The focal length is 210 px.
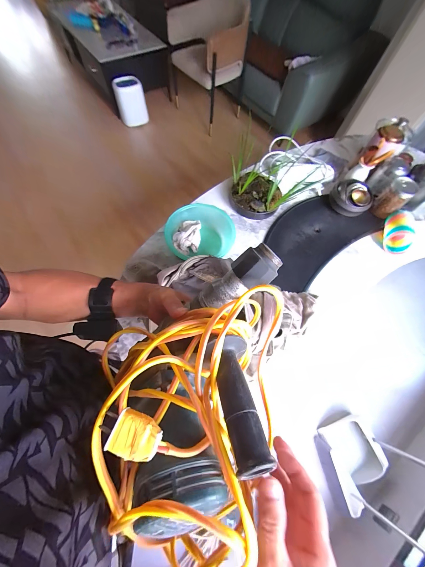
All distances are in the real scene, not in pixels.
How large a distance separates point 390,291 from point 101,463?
1.797 meters

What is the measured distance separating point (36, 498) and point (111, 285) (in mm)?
262

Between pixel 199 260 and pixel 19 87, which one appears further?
pixel 19 87

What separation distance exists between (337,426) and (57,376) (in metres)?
1.388

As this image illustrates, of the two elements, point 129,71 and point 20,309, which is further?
point 129,71

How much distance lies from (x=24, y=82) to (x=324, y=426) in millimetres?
3390

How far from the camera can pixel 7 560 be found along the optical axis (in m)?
0.126

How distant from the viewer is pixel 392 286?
1410mm

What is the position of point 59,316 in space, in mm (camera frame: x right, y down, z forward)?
(-251, 54, 343)

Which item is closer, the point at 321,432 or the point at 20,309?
the point at 20,309

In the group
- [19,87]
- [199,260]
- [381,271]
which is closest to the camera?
[199,260]

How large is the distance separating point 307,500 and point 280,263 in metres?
0.255

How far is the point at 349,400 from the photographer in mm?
1126

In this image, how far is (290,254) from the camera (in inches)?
28.35

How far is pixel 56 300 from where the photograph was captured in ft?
1.073

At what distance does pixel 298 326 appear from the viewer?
575 mm

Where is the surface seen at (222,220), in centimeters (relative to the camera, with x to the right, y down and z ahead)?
(3.4, -21.1, 70.0)

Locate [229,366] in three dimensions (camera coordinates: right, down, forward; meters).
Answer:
(0.019, 0.091, 0.229)

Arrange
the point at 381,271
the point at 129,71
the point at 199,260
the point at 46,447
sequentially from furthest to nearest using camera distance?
the point at 129,71 > the point at 381,271 > the point at 199,260 > the point at 46,447

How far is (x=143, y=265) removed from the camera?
0.538 metres

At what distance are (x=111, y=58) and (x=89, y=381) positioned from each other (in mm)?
2130

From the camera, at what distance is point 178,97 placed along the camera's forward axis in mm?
1717

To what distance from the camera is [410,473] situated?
3.239 ft
